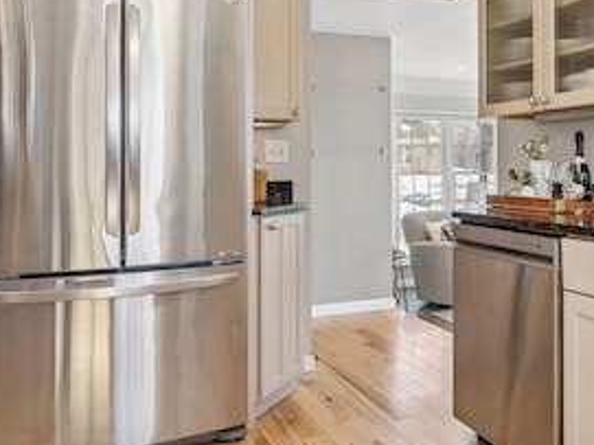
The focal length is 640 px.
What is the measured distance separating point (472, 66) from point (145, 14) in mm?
4739

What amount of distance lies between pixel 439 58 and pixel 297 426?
4212 mm

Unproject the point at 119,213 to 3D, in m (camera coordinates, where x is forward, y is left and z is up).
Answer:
(2.48, 0.62, 0.04)

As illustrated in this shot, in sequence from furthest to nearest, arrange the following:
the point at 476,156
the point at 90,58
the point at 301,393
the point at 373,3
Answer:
1. the point at 476,156
2. the point at 373,3
3. the point at 301,393
4. the point at 90,58

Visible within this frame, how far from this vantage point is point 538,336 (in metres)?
2.01

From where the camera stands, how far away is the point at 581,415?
6.10 ft

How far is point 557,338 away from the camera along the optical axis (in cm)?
193

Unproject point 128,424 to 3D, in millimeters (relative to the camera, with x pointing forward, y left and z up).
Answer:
(2563, 591, -727)

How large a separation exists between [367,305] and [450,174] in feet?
8.30

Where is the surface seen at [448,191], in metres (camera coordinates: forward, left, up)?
(7.08, -1.72, 0.35)

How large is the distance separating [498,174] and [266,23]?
139 cm

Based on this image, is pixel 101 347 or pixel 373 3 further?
pixel 373 3

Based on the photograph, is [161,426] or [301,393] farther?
[301,393]

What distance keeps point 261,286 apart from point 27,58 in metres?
1.25

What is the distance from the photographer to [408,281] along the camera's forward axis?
6.29 m

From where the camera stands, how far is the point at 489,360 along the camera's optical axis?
89.4 inches

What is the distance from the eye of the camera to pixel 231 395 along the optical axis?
8.87ft

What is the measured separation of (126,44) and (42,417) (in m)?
1.35

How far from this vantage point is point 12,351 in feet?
8.08

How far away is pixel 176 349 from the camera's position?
8.56ft

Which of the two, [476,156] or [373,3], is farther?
[476,156]

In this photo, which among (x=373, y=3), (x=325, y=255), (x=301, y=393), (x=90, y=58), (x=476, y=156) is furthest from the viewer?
(x=476, y=156)

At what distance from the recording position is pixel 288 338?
10.1ft
